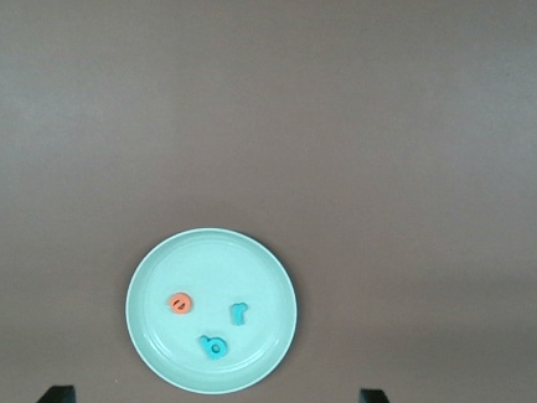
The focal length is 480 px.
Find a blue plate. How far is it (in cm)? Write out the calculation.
Pixel: (218, 347)
Opposite edges: (125, 311), (295, 311)
Size in the image = 295 - 125 = 170 px
Real size ≈ 19.8 cm
Depth = focal length × real size / size in the image = 480 × 19.8 / 170 = 55.9 cm
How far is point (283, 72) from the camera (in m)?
0.54
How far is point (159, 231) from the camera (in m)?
0.57
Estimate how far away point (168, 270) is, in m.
0.57
